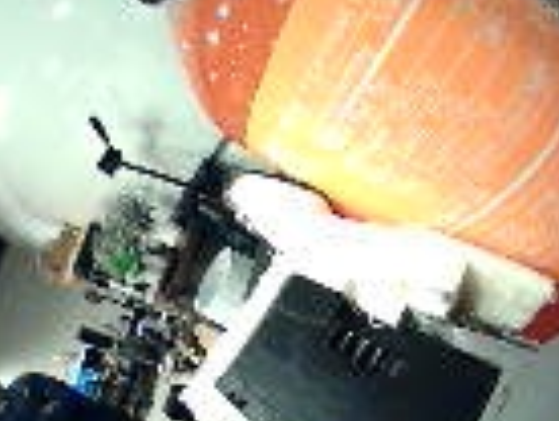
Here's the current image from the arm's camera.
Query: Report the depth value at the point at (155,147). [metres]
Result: 1.112 m
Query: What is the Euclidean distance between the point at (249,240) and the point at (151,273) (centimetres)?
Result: 47.9 cm
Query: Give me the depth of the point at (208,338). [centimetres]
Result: 187.1 cm
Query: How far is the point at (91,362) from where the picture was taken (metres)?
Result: 4.220 m
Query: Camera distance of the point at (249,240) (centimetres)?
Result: 147.8 cm
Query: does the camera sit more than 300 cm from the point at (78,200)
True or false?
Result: false
